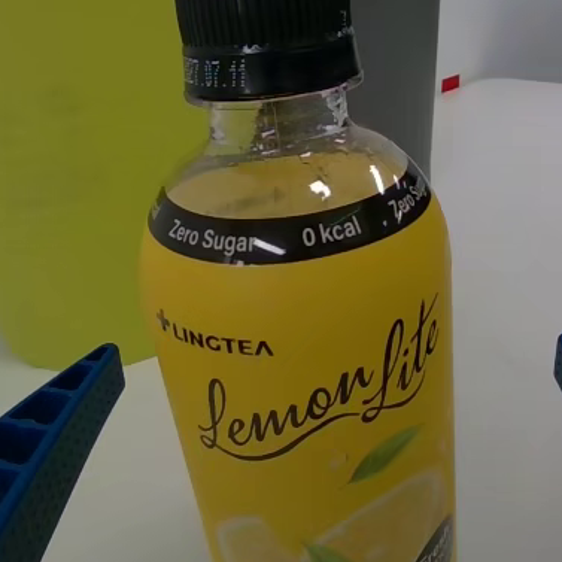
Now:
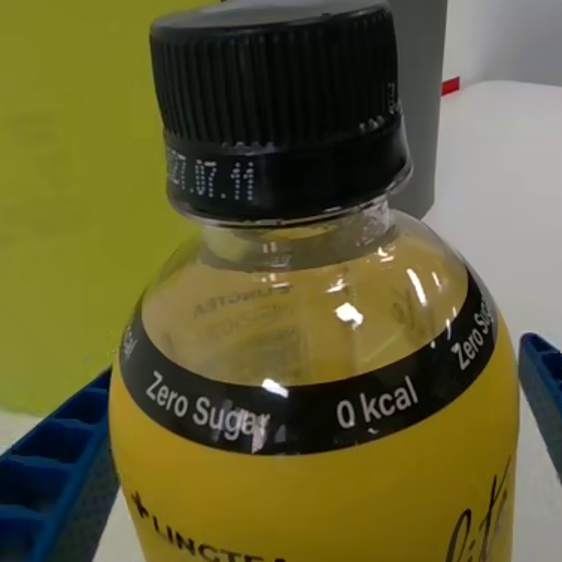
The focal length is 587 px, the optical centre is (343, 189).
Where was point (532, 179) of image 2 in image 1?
[525, 168]
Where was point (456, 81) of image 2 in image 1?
[456, 79]
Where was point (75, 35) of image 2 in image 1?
[98, 19]
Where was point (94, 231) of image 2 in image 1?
[113, 198]
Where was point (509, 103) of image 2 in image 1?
[506, 99]
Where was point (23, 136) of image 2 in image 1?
[51, 109]
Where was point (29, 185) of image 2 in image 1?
[56, 154]
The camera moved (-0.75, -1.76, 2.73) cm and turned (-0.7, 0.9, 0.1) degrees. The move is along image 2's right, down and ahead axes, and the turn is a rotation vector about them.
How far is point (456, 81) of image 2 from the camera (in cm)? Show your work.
In image 1: (456, 79)
Lens distortion: small
Corrected for the turn = (456, 79) rotated by (0.7, -0.9, -0.1) degrees = (447, 72)
Parallax in x = 447 − 456 = -9 px, too small to triangulate
Depth ≈ 76.6 cm
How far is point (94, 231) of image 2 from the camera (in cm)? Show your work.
In image 1: (113, 198)
Lens distortion: small
Corrected for the turn = (113, 198) rotated by (0.7, -0.9, -0.1) degrees = (102, 191)
Parallax in y = 191 − 231 = -40 px
Pixels from centre = 191 − 189 = 2 px
Depth = (focal length × move down − pixels from centre × move ahead) / parallax = (587 × (-1.76) − 2 × 2.73) / (-40) = (-1033.12 − 5.46) / (-40) = -1038.58 / (-40) = 26.0 cm
